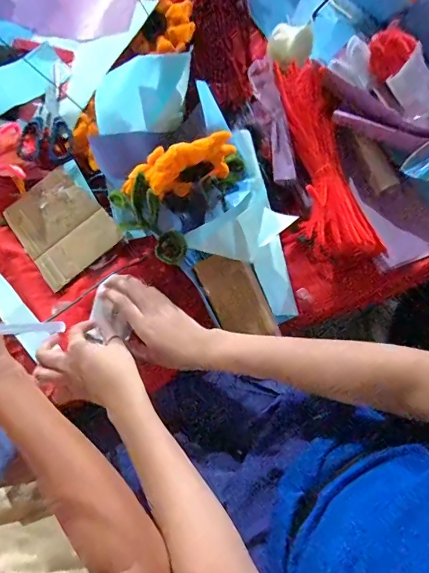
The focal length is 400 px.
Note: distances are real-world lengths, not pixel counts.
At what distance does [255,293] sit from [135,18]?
466mm

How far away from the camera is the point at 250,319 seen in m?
0.49

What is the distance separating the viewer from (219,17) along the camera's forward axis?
0.61 m

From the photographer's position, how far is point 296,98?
55.2 cm

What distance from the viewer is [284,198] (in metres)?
0.56

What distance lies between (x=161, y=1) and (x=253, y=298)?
1.610 feet

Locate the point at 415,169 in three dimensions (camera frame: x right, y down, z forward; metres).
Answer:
(0.266, -0.154, 0.524)

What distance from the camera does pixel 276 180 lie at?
1.819ft

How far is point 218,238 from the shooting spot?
470 millimetres

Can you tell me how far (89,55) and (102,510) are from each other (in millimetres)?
628

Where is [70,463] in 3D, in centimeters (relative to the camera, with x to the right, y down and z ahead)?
(-11.7, 14.3, 32.2)

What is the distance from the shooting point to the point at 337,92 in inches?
21.11

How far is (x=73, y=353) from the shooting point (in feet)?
1.40

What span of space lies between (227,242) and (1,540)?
44.0 cm

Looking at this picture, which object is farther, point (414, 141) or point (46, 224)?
point (46, 224)

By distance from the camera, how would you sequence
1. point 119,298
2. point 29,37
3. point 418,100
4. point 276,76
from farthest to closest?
point 29,37
point 276,76
point 418,100
point 119,298

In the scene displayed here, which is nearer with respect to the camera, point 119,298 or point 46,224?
point 119,298

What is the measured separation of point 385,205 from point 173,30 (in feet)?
1.38

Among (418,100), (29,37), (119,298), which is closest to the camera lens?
(119,298)

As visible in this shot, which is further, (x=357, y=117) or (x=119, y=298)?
(x=357, y=117)

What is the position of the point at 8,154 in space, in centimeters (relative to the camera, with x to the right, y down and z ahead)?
(-29.5, -18.8, 56.9)

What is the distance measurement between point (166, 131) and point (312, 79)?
0.22 m

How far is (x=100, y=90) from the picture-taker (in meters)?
0.57
